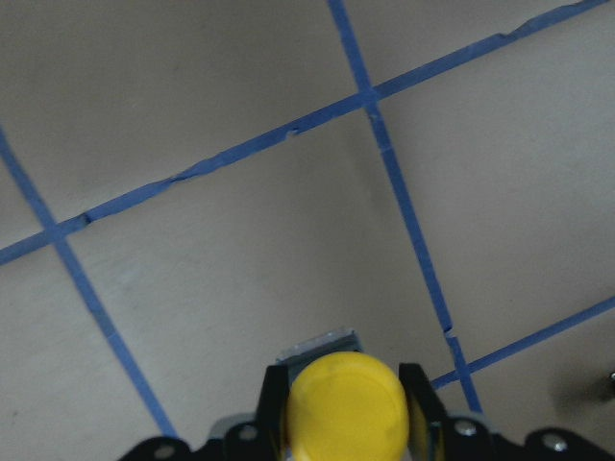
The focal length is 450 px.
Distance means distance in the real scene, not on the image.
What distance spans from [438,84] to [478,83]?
0.030 m

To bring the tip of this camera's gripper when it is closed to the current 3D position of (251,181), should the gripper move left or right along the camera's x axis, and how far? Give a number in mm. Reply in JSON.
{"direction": "left", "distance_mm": 54}

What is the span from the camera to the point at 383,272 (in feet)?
1.149

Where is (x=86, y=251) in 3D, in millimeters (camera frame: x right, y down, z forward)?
(-158, 15, 318)

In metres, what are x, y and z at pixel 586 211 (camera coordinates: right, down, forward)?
(0.223, -0.015, 0.359)

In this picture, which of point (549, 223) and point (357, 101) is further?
point (549, 223)

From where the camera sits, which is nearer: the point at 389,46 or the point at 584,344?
the point at 389,46

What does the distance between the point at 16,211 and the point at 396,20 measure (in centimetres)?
29.2

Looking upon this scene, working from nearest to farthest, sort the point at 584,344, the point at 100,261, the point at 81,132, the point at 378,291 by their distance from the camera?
the point at 81,132, the point at 100,261, the point at 378,291, the point at 584,344

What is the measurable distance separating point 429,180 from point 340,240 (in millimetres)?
81

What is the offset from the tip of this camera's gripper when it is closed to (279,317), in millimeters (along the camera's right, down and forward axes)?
(-35, 10, 188)

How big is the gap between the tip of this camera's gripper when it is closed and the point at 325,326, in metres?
0.195

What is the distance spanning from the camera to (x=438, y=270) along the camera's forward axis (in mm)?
355

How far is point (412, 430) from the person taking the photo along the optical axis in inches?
5.37

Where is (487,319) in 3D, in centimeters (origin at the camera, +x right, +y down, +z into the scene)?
(14.8, 7.4, 37.1)

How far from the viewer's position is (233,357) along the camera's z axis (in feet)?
1.151

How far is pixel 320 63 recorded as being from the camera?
0.308m

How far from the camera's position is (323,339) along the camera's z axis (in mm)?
197

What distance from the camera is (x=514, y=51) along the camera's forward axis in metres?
0.322

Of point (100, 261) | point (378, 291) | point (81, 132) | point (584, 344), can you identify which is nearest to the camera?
point (81, 132)

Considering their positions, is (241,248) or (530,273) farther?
(530,273)

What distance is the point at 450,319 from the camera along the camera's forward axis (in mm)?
367

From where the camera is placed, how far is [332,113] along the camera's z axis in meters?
0.317

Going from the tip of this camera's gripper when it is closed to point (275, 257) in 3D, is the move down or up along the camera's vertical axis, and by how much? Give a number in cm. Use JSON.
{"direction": "up", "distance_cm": 3.7}

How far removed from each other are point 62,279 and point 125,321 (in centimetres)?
5.3

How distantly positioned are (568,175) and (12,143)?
1.325 ft

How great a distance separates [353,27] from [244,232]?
16.3cm
